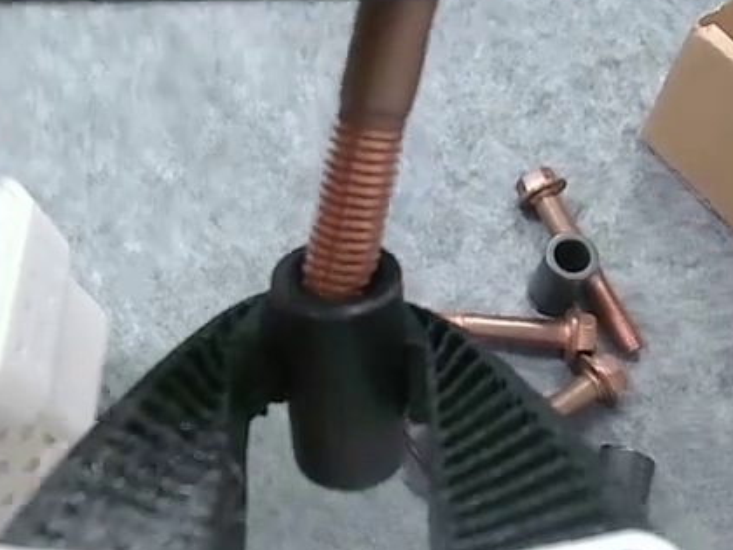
**Question:** Depth to the black sleeve at (346, 371), please.
**Answer:** 0.122 m

**Question:** How far is the spot at pixel (351, 346) located from the spot at pixel (580, 149)?
**Answer:** 0.215 m

**Question:** Find the real distance, not the image one, between the black sleeve at (346, 371) and the spot at pixel (198, 255).
**Answer:** 0.180 m

